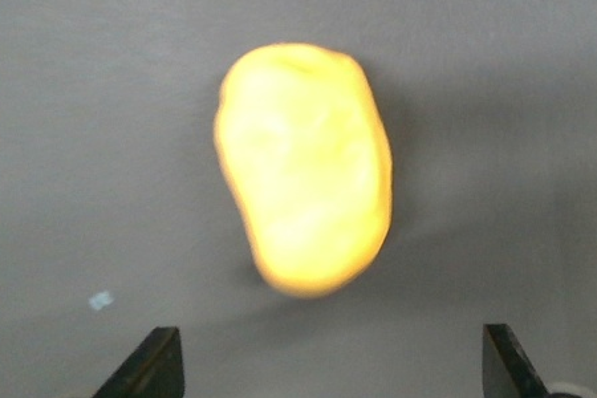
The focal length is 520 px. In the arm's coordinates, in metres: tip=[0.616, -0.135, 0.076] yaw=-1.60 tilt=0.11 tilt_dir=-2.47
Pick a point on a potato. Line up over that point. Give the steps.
Potato: pixel (307, 170)
Going straight down, the gripper lands at: (332, 278)
Offset right in the image ≈ -0.008 m
Offset up in the image ≈ 0.056 m
Image right, in the arm's axes = (cos(yaw), sin(yaw)) = (cos(-1.60), sin(-1.60)) = (-0.029, -1.000)
Image up, in the arm's axes = (-sin(yaw), cos(yaw)) = (1.000, -0.029)
Move = offset right × image right + offset up × image up = -0.008 × (-0.029, -1.000) + 0.056 × (1.000, -0.029) = (0.056, 0.006) m
New position = tip + move = (0.616, -0.135) + (0.056, 0.006) = (0.672, -0.129) m
Length of the move = √(0.056² + 0.006²) = 0.056 m
Lined up before the move (within 0.02 m)? 0.056 ≥ 0.02, so no
